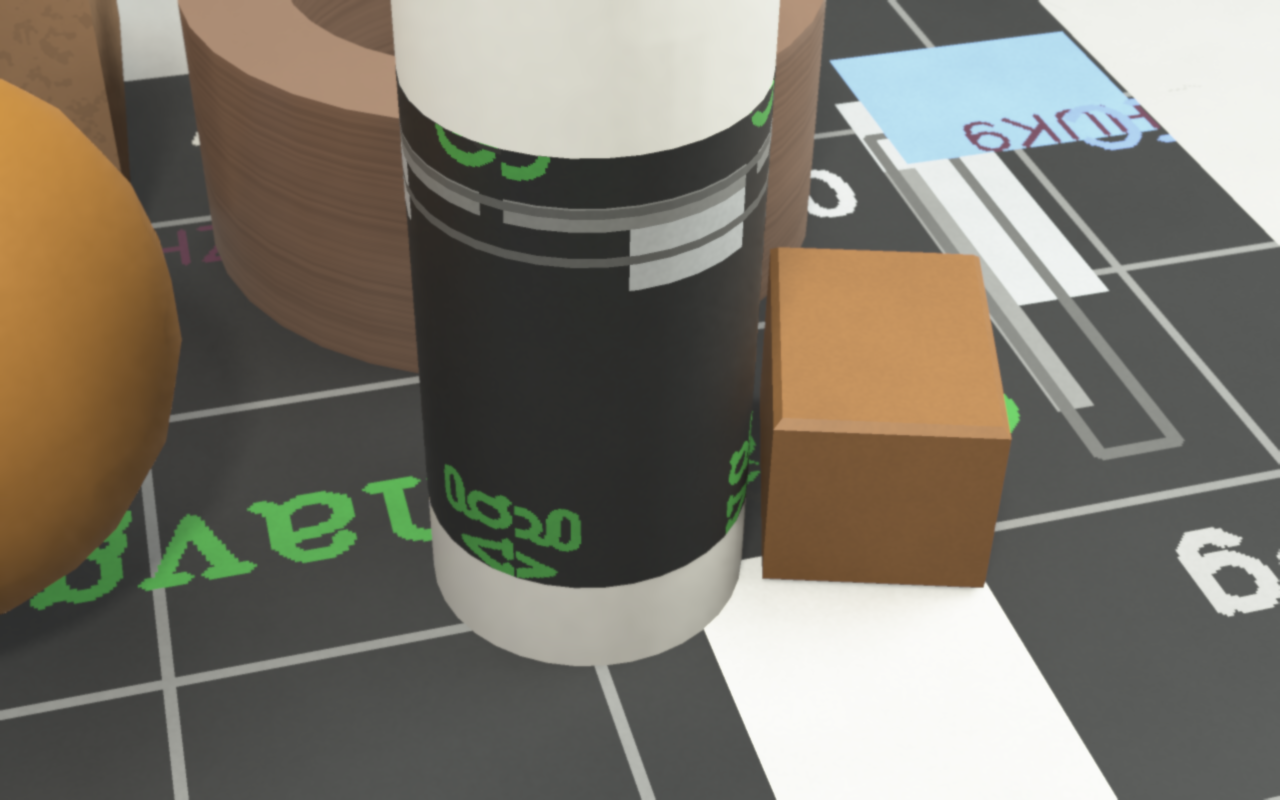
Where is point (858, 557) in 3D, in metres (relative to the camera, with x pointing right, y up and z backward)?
(0.031, -0.022, -0.260)

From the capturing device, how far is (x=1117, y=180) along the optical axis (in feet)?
1.156

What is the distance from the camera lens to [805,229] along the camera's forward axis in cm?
33.4

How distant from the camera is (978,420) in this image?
0.247 meters

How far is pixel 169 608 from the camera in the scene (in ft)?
0.850

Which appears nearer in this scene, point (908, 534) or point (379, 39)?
point (908, 534)

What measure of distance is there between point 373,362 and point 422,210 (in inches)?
3.51

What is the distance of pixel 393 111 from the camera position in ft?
0.897

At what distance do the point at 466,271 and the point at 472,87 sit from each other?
0.025 meters

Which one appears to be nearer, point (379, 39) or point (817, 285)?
point (817, 285)

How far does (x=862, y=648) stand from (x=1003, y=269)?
10.0cm

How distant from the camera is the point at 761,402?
29.0 cm

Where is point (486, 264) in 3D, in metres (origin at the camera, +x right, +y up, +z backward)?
(-0.018, 0.016, -0.213)

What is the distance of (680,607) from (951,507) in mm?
40

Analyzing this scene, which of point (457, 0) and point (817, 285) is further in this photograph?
point (817, 285)

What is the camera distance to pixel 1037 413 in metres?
0.296

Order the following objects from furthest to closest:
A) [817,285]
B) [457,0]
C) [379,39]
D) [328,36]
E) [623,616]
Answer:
[379,39]
[328,36]
[817,285]
[623,616]
[457,0]

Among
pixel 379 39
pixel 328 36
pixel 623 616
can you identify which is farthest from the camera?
pixel 379 39

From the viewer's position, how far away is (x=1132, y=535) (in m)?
0.274

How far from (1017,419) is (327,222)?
0.115 m

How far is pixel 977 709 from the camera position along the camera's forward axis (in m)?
0.246

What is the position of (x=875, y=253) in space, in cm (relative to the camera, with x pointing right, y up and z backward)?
(3.6, 2.2, -27.8)
